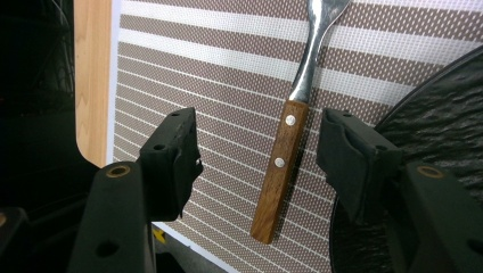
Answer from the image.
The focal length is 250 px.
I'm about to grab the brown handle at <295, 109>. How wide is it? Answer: 1.4 centimeters, roughly.
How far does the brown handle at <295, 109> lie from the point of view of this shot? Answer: The brown handle at <295, 109> sits about 14.0 centimeters away.
